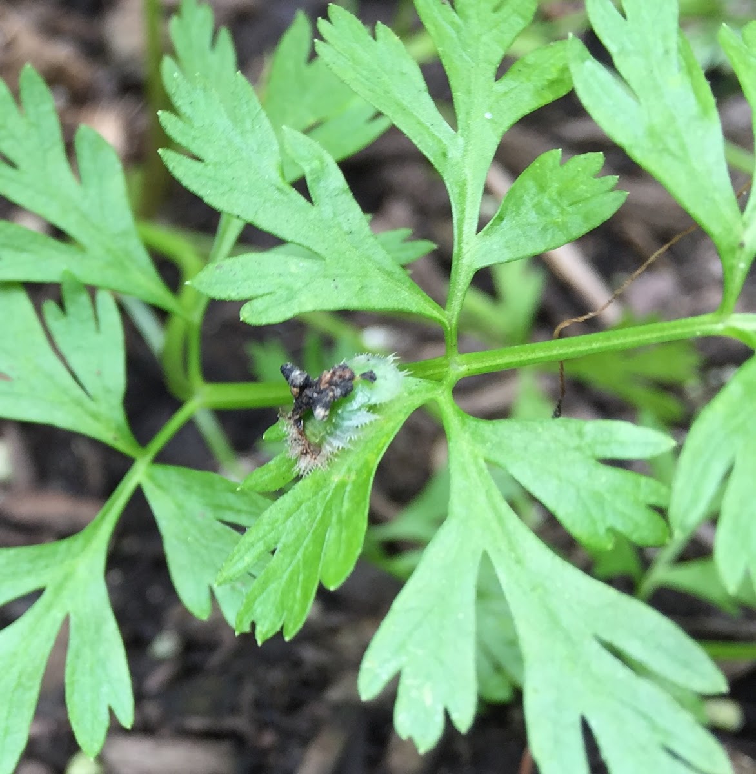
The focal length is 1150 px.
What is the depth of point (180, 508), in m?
0.102
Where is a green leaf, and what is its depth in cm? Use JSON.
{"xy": [279, 206], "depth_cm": 9.1}
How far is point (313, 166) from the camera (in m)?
0.091
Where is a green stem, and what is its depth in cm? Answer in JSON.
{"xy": [576, 345], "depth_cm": 9.2}
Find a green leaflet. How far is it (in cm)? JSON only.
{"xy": [315, 525], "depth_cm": 8.8}
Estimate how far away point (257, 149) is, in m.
0.092
